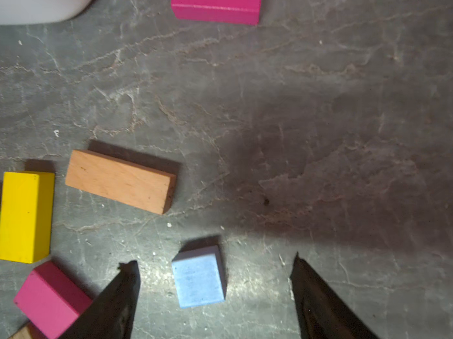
Which thirds line would the plain wooden block at <138, 186> have to cross the centre of the frame to reach: left or right?
1) left
2) right
Answer: 2) right
If only the gripper can be moved, which way, left or right, should it go in the camera image to line up with the plain wooden block at <138, 186>?
1) left
2) right
Answer: 1) left
